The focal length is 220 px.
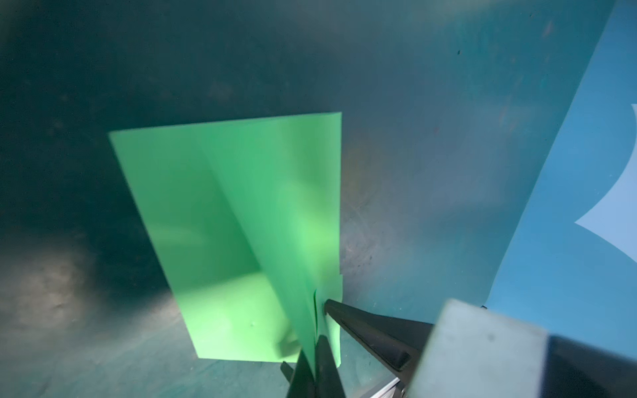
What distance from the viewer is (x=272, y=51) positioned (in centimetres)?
9.1

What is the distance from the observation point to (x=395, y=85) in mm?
137

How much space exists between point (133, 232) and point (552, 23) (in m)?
0.420

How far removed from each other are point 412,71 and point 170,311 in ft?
0.603

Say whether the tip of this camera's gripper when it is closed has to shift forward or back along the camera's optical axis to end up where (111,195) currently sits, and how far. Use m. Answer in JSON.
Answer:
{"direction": "back", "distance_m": 0.018}

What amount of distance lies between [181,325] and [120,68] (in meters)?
0.099

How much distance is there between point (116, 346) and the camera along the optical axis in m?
0.092

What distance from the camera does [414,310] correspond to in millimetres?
280

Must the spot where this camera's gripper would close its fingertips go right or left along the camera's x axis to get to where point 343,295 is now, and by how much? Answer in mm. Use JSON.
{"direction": "right", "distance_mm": 23}

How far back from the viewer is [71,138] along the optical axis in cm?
6.6

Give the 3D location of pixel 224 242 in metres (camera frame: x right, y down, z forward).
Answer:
(-0.039, 0.013, 0.097)

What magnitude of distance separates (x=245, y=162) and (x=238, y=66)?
3.4 cm

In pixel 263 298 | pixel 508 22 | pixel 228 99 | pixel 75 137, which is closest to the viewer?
pixel 75 137

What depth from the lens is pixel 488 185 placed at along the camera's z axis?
29.3cm

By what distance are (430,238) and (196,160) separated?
0.233 meters

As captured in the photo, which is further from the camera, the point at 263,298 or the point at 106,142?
the point at 263,298

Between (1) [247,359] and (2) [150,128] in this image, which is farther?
(1) [247,359]

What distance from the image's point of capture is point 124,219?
0.080 m

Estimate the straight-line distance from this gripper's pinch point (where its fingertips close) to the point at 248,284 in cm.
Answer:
3.9

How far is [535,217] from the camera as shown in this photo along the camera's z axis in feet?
1.536

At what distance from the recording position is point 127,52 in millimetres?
67

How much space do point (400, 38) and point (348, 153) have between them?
2.66 inches

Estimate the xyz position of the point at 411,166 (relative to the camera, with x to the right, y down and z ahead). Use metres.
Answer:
(0.075, -0.032, 0.174)

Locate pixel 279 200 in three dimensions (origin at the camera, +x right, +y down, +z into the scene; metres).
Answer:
(-0.017, -0.005, 0.107)

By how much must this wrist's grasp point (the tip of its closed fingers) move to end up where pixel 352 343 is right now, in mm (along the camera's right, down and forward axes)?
(36, 66, 116)

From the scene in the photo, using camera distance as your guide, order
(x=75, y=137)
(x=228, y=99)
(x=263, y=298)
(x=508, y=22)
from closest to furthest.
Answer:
(x=75, y=137) → (x=228, y=99) → (x=263, y=298) → (x=508, y=22)
